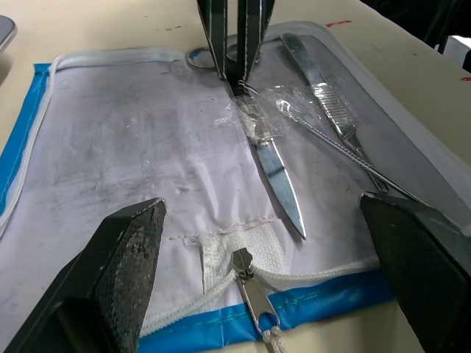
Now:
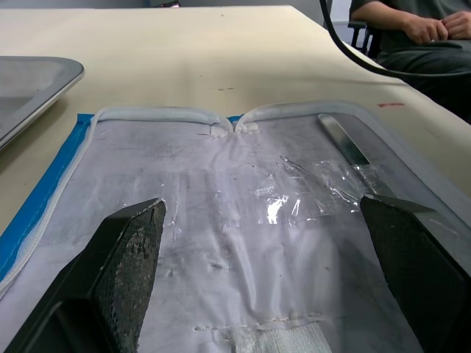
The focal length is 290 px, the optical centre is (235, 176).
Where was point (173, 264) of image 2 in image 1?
[144, 190]
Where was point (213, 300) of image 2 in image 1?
[181, 215]
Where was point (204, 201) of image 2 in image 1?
[169, 136]
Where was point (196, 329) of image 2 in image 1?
[169, 239]
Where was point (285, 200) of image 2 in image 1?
[241, 126]
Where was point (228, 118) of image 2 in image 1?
[188, 54]
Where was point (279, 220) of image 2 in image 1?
[236, 144]
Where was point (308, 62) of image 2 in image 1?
out of view
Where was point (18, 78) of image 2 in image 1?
out of view
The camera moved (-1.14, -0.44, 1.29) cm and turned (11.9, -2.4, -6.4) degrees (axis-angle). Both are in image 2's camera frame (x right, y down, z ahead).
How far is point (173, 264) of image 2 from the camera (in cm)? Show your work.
Match in image 1: (144, 190)
Lens distortion: small
With the camera's turn undone = (144, 190) rotated by (-11.9, 2.4, 6.4) degrees = (150, 241)
Disparity in x = 150 - 173 = -23 px
Pixels from centre = 150 - 235 = -85 px
Depth = (focal length * move right - pixels from centre * move ahead) / disparity = (290 * (-1.14) - (-85) * 1.29) / (-23) = (-330.6 - (-109.65)) / (-23) = -220.95 / (-23) = 9.6 cm
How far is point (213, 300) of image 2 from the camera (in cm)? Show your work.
Match in image 1: (181, 215)
Lens distortion: small
With the camera's turn undone = (181, 215) rotated by (-11.9, 2.4, 6.4) degrees = (184, 272)
Disparity in x = 184 - 213 = -29 px
Pixels from centre = 184 - 235 = -51 px
Depth = (focal length * move right - pixels from centre * move ahead) / disparity = (290 * (-1.14) - (-51) * 1.29) / (-29) = (-330.6 - (-65.79)) / (-29) = -264.81 / (-29) = 9.1 cm
